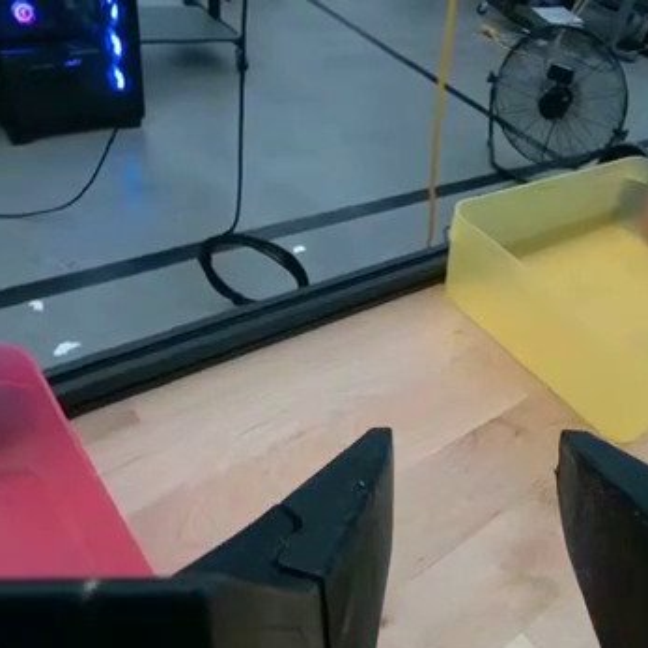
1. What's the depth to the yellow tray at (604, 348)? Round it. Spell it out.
thirty-four centimetres
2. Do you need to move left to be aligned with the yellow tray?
no
